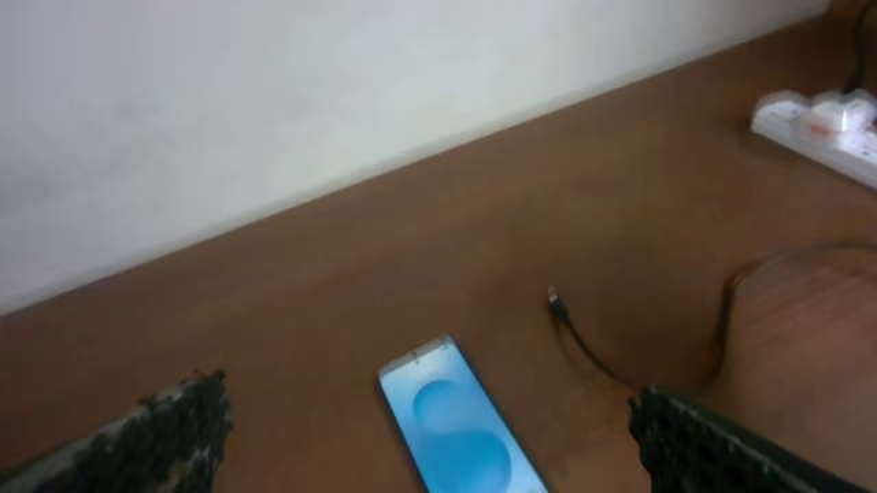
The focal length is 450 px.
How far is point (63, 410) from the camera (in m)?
0.41
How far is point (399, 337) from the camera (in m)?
0.42
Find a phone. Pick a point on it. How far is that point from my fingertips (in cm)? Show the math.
Where the fingertips would meet: at (434, 404), depth ≈ 9.5 cm
Phone: at (470, 459), depth ≈ 32.8 cm
Ahead = object depth - fingertip depth = 32.8 - 9.5 = 23.3 cm
Right of the fingertips ≈ 2.4 cm
Down from the fingertips ≈ 12.3 cm
Straight-line distance = √(ahead² + right² + down²) = √(23.3² + 2.4² + 12.3²) = 26.5 cm
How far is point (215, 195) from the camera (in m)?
0.54
